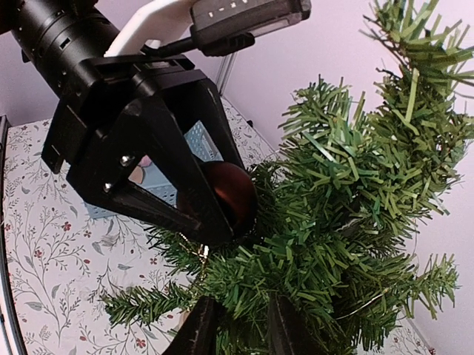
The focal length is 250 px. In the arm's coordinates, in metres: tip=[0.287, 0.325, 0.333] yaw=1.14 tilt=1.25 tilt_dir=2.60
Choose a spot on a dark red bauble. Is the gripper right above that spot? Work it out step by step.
Dark red bauble: pixel (231, 183)
Where the gripper would land: (175, 354)
Offset right in the picture ~ -0.007 m, after correcting for the viewing angle (in raw pixels, the point is right of the landing spot)
Offset up in the picture ~ 0.058 m
Picture right, in the arm's axes = (cos(yaw), sin(yaw)) = (cos(1.14), sin(1.14)) = (0.418, 0.909)
Picture up, in the arm's axes = (-sin(yaw), cos(yaw)) = (-0.909, 0.418)
Move = offset right * picture right + offset up * picture up = -0.007 * (0.418, 0.909) + 0.058 * (-0.909, 0.418) = (-0.056, 0.018) m
Target = tip + move = (0.287, 0.325) + (-0.056, 0.018) = (0.231, 0.343) m
Length of the move = sqrt((-0.056)**2 + 0.018**2) = 0.059 m
Lined up (within 0.02 m)? 0.059 >= 0.02, so no
